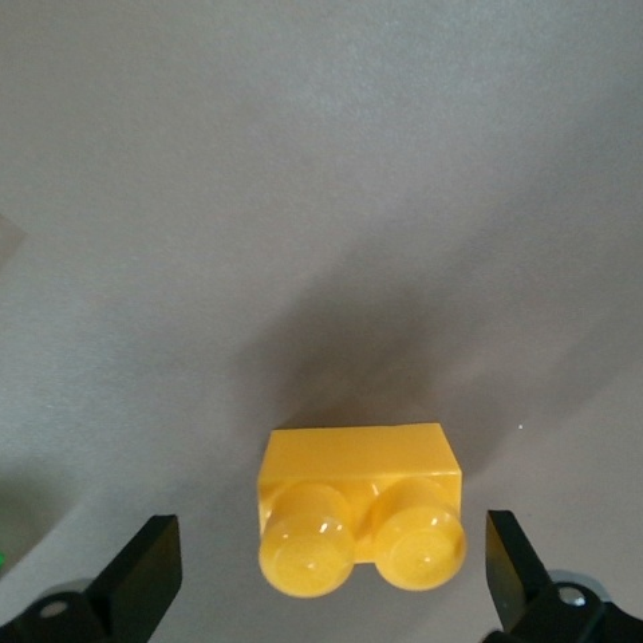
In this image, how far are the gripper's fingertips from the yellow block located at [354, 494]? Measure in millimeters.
About 13 mm straight-line.
